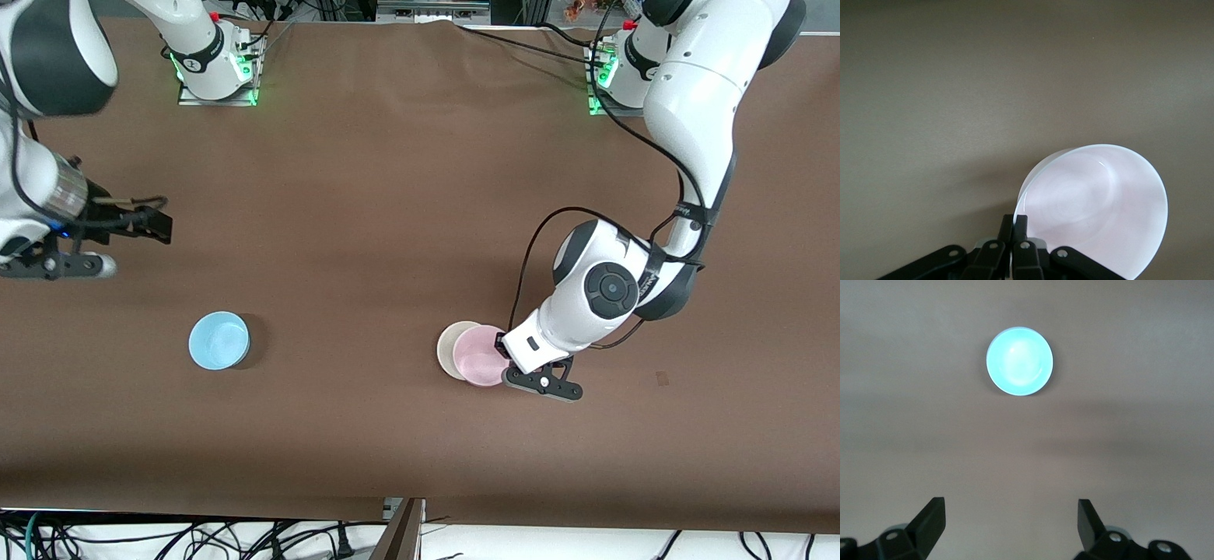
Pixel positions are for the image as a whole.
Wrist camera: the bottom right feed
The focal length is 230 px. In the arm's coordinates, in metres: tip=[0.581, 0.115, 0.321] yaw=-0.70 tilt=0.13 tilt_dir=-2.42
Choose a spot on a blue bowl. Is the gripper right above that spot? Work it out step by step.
Blue bowl: pixel (1019, 360)
Where the gripper would land: (1024, 411)
Error right in the image ≈ -0.007 m
Error up in the image ≈ 0.106 m
Image right, in the arm's axes = (cos(yaw), sin(yaw)) = (cos(-0.70), sin(-0.70)) = (0.765, -0.644)
Image up, in the arm's axes = (-sin(yaw), cos(yaw)) = (0.644, 0.765)
Move = error right × image right + error up × image up = -0.007 × (0.765, -0.644) + 0.106 × (0.644, 0.765) = (0.063, 0.086) m
New position = tip + move = (0.581, 0.115) + (0.063, 0.086) = (0.644, 0.201) m
Length of the move = √(0.063² + 0.086²) = 0.107 m
Lined up (within 0.02 m)? 0.107 ≥ 0.02, so no
